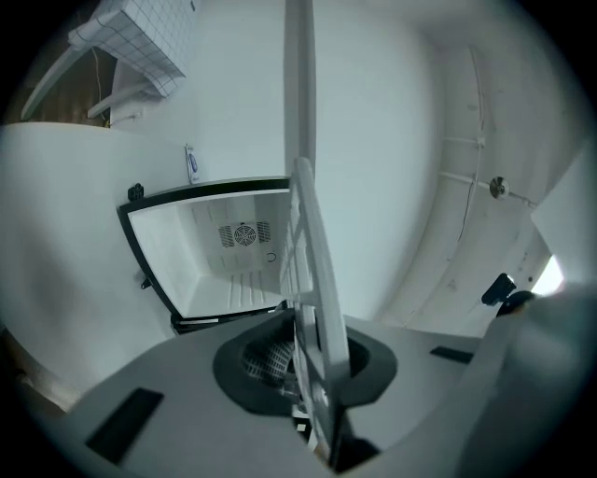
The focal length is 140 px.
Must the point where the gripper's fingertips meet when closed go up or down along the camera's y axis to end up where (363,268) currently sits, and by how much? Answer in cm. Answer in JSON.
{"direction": "down", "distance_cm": 22.2}

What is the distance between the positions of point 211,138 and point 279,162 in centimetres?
43.5

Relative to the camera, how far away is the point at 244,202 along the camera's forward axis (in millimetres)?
477

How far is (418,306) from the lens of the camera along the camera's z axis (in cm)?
155.1

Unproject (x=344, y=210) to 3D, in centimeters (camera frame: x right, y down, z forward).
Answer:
(33.8, -22.9, 100.0)

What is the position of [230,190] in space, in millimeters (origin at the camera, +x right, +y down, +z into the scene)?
(-142, -106, 270)

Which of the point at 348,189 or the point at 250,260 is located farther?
the point at 348,189

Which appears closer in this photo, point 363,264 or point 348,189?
point 348,189

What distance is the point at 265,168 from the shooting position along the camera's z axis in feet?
2.673

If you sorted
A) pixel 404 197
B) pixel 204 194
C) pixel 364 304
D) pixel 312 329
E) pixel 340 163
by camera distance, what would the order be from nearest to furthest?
pixel 312 329, pixel 204 194, pixel 340 163, pixel 404 197, pixel 364 304

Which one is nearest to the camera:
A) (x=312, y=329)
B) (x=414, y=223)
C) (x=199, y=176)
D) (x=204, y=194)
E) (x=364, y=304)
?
(x=312, y=329)

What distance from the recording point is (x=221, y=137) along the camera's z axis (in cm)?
64.6

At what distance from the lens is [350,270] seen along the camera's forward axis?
1316 millimetres

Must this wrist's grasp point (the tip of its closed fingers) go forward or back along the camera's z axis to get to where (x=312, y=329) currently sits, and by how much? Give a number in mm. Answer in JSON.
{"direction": "back", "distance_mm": 21}

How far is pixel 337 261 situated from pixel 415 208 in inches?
40.20

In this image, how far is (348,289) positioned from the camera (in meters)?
1.458

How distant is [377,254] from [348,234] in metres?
0.487

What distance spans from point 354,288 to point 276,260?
1213 mm

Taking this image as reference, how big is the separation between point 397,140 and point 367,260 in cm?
109.5

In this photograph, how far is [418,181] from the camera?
1066 mm

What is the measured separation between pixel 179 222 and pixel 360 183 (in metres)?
1.075

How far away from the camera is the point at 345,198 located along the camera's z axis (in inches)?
37.67

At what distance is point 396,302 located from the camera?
1906 millimetres

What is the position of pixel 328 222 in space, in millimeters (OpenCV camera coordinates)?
(220, -138, 1012)

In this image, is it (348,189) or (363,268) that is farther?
(363,268)

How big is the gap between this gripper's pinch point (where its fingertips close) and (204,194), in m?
0.292

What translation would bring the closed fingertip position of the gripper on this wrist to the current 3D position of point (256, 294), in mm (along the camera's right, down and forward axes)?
(-160, 140, 377)
